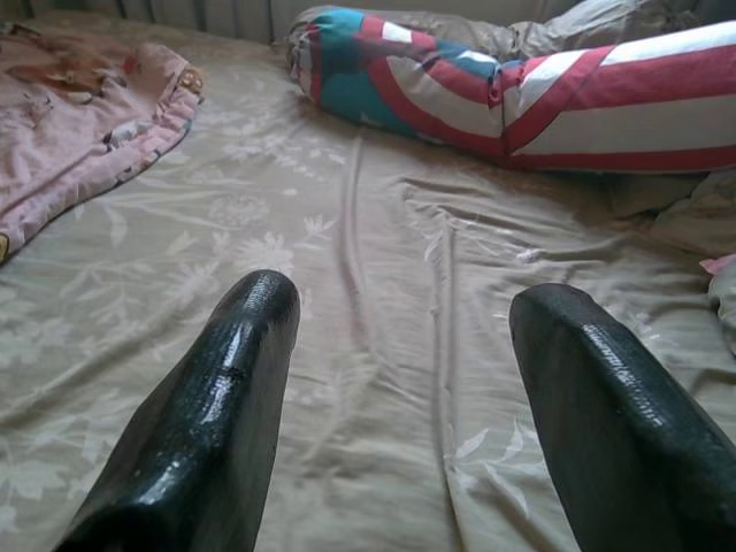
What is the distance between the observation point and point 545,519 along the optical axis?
391 millimetres

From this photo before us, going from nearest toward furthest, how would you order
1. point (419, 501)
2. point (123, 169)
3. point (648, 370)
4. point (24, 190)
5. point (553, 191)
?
point (648, 370)
point (419, 501)
point (24, 190)
point (123, 169)
point (553, 191)

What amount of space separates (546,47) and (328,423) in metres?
0.979

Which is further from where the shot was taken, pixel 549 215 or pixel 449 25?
pixel 449 25

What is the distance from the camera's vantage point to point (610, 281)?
0.685 metres

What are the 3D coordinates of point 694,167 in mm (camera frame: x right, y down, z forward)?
(520, -171, 738)

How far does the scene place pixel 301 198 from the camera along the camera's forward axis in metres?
0.741

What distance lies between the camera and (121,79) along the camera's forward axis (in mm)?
941

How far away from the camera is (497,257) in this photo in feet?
2.274

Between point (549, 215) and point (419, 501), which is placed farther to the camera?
point (549, 215)

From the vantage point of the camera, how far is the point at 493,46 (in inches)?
42.42

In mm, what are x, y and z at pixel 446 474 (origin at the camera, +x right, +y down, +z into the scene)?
(69, 179, 412)

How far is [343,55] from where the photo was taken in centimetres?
91.4

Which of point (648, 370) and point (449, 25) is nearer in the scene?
point (648, 370)

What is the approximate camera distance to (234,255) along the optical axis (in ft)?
2.019

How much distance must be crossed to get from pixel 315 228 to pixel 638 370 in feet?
2.095

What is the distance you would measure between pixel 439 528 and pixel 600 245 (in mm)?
549

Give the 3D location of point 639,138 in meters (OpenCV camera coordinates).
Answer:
(0.434, -0.217, 0.740)

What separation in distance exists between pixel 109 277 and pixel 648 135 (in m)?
0.805

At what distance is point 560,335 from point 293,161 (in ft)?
2.602

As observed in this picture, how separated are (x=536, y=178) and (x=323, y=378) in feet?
2.023

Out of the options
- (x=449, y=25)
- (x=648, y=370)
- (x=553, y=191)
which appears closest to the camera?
(x=648, y=370)

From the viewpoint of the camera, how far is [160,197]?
0.693 meters
